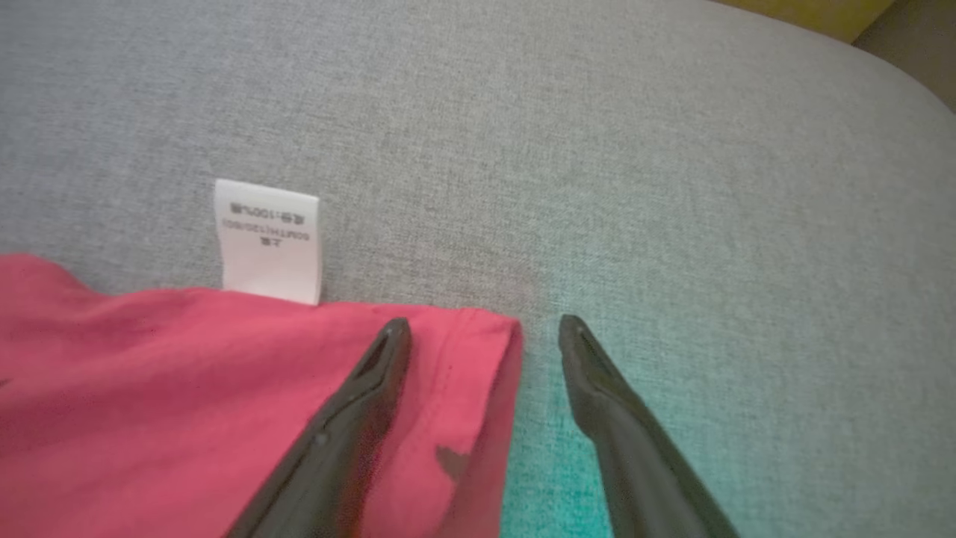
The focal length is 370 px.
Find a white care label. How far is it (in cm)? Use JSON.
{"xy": [267, 217], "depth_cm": 9.4}
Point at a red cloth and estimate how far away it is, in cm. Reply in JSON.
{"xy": [167, 382], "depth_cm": 8.8}
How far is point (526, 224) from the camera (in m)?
0.13
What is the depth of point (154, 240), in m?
0.11
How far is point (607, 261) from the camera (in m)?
0.13
